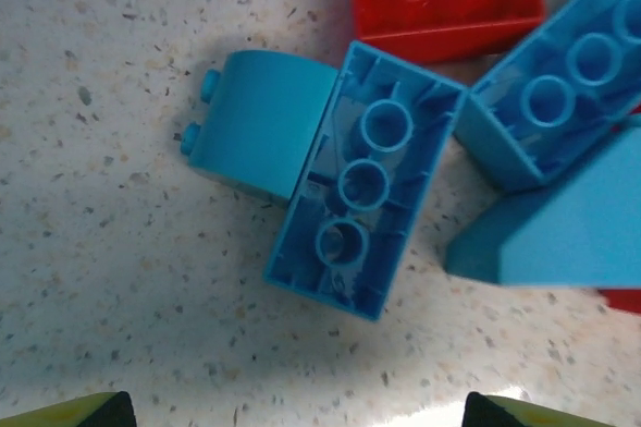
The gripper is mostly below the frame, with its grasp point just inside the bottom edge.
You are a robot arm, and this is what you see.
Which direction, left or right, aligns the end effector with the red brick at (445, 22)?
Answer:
right
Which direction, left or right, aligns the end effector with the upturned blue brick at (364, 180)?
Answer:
right
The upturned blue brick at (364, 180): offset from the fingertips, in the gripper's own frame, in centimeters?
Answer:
1.7 centimeters right / 4.0 centimeters up / 4.5 centimeters forward
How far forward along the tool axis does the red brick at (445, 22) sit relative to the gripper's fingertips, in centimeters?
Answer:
5.7 centimeters
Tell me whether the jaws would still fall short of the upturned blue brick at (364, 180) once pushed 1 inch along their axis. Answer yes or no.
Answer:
yes
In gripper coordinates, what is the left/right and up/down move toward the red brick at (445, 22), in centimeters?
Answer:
3.7 centimeters right / 7.8 centimeters up
